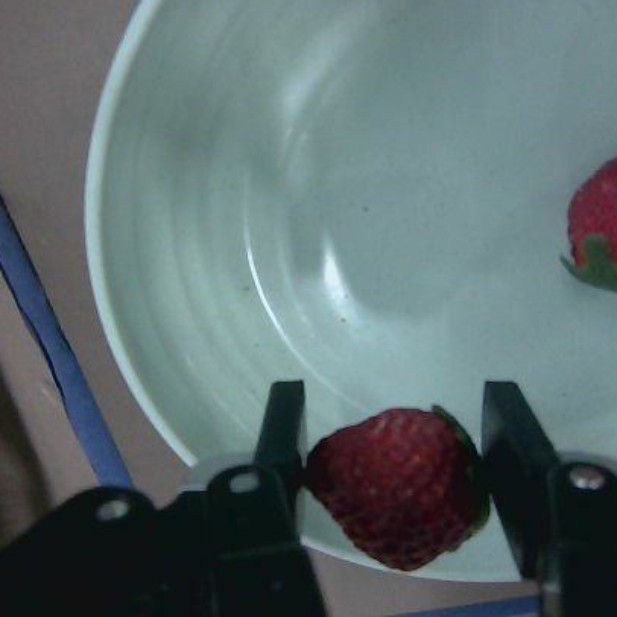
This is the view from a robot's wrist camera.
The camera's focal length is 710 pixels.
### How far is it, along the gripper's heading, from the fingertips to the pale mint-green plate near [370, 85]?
That'd be 0.7 centimeters.

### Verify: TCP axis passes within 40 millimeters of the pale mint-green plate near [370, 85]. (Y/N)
N

